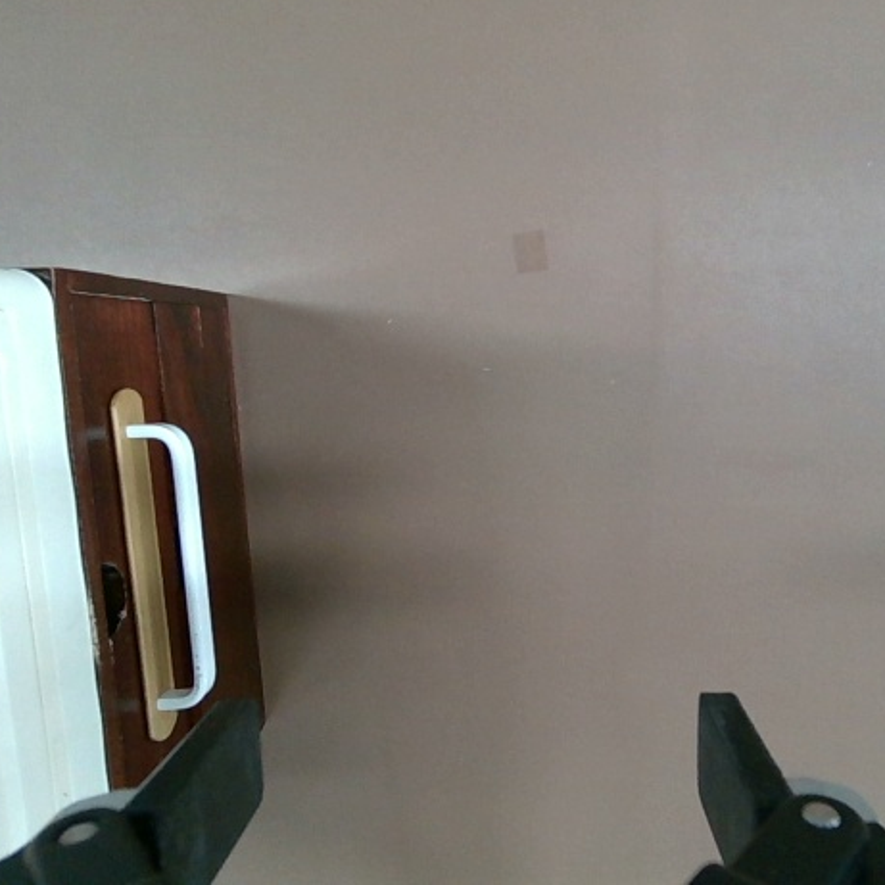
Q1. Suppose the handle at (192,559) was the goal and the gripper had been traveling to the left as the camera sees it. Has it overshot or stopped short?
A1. stopped short

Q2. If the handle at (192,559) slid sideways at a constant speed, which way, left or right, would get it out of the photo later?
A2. right

